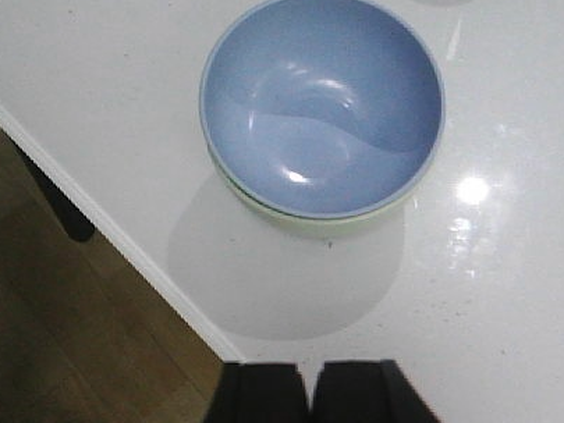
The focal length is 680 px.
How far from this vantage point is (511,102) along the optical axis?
462 millimetres

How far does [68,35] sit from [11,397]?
84.9 cm

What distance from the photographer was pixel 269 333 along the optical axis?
38.8 centimetres

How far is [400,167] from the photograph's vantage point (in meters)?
0.399

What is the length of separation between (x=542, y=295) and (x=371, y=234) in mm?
105

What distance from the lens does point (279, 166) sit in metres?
0.439

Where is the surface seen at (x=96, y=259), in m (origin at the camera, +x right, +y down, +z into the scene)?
(-0.344, 0.090, 1.285)

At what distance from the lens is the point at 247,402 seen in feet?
0.322

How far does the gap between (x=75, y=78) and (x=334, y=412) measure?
43.3cm

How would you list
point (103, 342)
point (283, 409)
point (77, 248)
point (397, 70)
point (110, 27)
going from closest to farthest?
point (283, 409), point (397, 70), point (110, 27), point (103, 342), point (77, 248)

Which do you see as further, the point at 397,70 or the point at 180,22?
the point at 180,22

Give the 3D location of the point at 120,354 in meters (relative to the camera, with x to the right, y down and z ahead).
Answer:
(-0.281, 0.249, 1.199)

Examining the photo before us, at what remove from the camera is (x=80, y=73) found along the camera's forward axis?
1.598 feet

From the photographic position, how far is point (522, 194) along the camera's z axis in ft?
1.398

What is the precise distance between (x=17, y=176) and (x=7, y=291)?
251 mm

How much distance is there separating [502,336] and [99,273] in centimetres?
100.2

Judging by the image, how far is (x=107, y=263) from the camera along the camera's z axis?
1.281 meters

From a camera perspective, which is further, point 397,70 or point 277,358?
point 397,70

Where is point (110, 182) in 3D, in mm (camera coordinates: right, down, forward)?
(-109, -18, 442)

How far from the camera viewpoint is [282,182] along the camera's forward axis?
43.1 centimetres

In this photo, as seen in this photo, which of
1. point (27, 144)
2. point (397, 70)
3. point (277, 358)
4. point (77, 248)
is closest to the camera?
point (277, 358)

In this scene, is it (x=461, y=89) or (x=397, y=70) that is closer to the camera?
(x=397, y=70)

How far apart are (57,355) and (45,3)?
818 mm
